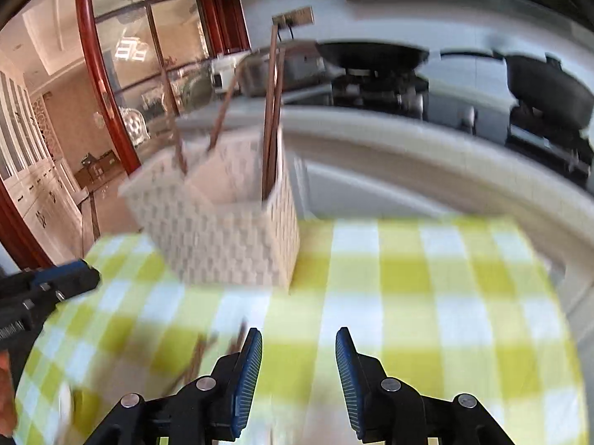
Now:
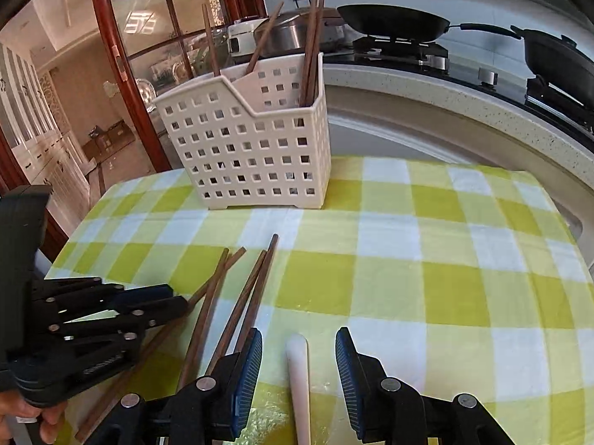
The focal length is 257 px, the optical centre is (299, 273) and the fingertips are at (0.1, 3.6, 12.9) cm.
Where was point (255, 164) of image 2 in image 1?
[221, 251]
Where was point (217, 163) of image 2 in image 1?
[187, 247]
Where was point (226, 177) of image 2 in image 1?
[196, 259]
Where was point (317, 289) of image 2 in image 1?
[281, 379]
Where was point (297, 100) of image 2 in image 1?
[260, 181]
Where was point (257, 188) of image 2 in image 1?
[226, 271]
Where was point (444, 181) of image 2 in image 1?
[415, 247]
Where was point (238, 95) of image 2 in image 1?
[197, 191]
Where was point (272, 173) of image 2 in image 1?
[238, 260]
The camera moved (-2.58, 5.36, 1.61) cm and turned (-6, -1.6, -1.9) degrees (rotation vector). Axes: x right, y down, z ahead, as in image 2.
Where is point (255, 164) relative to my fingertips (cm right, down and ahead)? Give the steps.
Match in image 1: (221, 251)
Lens distortion: too large to triangulate
Depth ≈ 22.0 cm
Right of the camera ≈ -4.0 cm
Down from the camera ≈ -10.1 cm
Offset = (right, down, depth) - fingertips = (-4.0, -10.1, 22.0) - (0.1, 3.6, 12.9) = (-4.1, -13.7, 9.1) cm
Would the fingertips close on that exact spot? no
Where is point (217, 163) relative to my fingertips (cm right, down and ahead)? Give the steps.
Match in image 1: (187, 247)
Lens distortion: too large to triangulate
Depth ≈ 22.5 cm
Right of the camera ≈ -7.9 cm
Down from the camera ≈ -10.7 cm
Offset = (right, down, depth) - fingertips = (-7.9, -10.7, 22.5) - (0.1, 3.6, 12.9) = (-8.0, -14.3, 9.6) cm
Would the fingertips close on that exact spot? no
